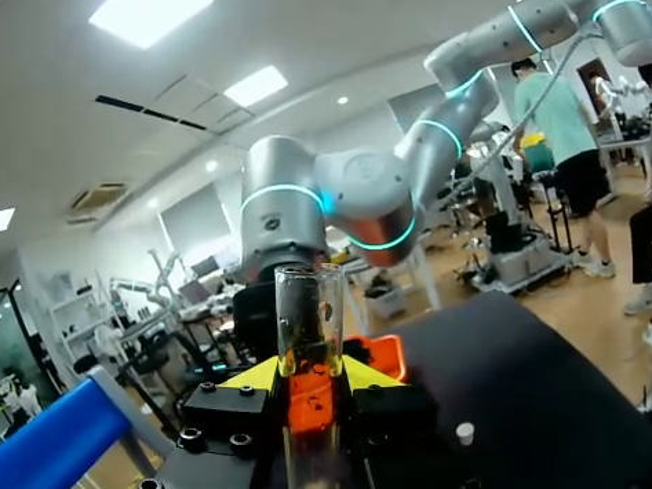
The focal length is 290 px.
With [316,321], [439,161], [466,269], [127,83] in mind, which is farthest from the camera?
[466,269]

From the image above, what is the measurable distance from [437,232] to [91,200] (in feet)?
18.05

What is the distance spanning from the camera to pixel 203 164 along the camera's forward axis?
4131 millimetres

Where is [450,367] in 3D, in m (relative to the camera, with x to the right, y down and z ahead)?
(0.219, 0.212, 0.447)

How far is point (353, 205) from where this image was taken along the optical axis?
322mm

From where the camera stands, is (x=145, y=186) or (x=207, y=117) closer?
(x=207, y=117)

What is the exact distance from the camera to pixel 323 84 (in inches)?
132.98

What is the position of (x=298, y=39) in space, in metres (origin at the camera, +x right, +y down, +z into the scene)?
(-0.223, -1.897, 2.209)

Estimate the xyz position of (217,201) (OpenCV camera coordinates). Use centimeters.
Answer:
(-215.4, -85.9, 550.4)

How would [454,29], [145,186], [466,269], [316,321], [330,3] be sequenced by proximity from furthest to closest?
[145,186] > [454,29] > [466,269] > [330,3] > [316,321]

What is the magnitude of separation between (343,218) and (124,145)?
3209 millimetres

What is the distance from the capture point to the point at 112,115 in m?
1.86

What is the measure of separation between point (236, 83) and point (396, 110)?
10.763ft

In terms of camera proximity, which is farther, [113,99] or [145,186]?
[145,186]

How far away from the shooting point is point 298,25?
1.98 metres

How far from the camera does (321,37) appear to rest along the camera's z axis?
2321mm

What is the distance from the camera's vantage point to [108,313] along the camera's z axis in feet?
12.12

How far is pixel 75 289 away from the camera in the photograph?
323.1 cm

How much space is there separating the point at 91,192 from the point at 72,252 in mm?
1533

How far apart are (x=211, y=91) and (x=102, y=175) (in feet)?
5.75

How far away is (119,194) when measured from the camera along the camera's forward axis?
11.636 feet

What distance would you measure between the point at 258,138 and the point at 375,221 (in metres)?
4.33

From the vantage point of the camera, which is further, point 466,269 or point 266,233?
point 466,269
